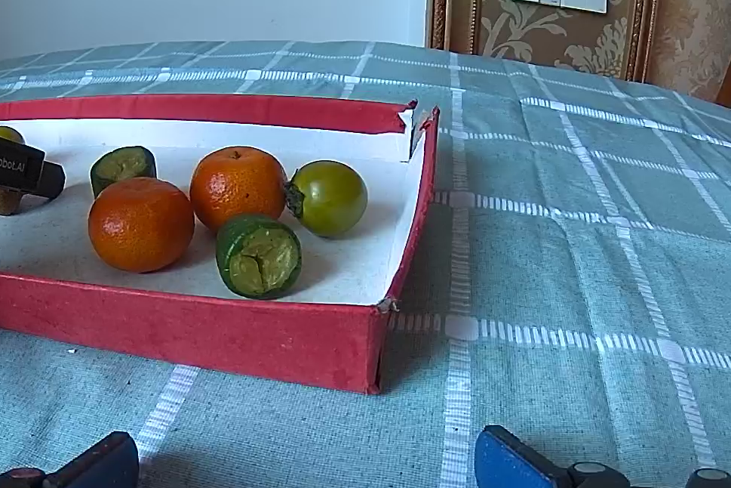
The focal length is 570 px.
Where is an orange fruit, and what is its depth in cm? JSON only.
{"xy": [139, 224], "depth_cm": 21.1}
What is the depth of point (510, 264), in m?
0.233
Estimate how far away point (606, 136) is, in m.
0.374
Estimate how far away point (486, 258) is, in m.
0.236
